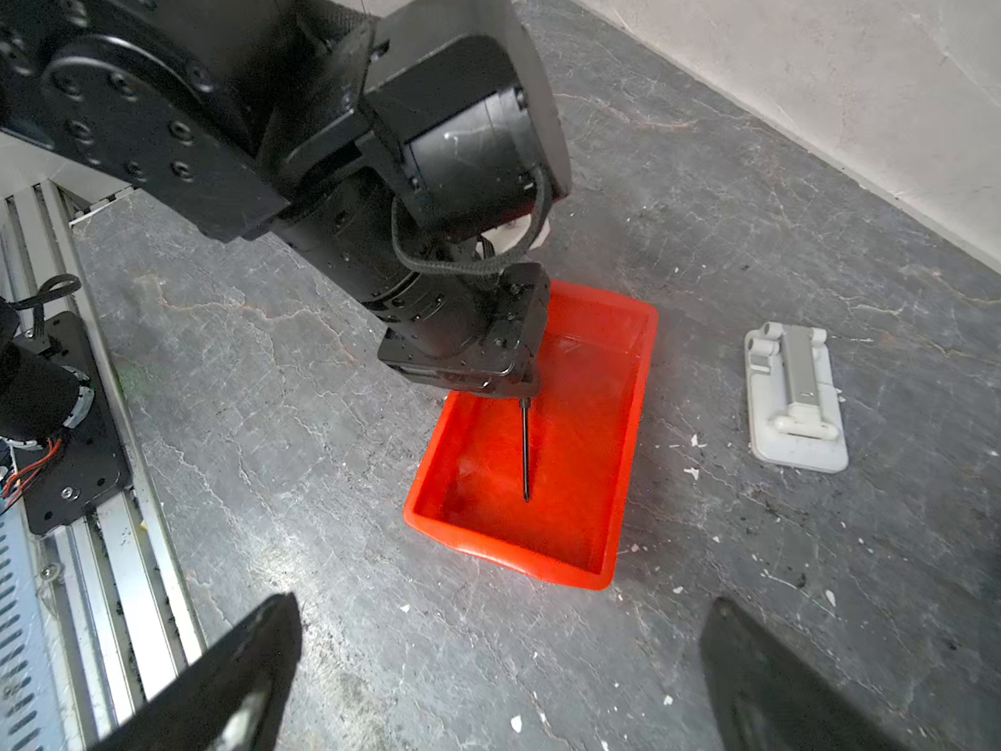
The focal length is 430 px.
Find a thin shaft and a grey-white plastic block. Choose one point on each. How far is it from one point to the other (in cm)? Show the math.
Thin shaft: pixel (524, 451), depth ≈ 32.5 cm
Grey-white plastic block: pixel (794, 396), depth ≈ 32.7 cm
Offset across the image ≈ 20.9 cm
Depth offset = 32.7 − 32.5 = 0.2 cm
Distance = √(offset across the image² + depth offset²) = √(20.9² + 0.2²) = 20.9 cm
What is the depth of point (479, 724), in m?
0.274
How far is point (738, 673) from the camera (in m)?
0.078
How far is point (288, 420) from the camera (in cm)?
36.8
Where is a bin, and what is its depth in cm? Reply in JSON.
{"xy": [512, 556], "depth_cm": 25.7}
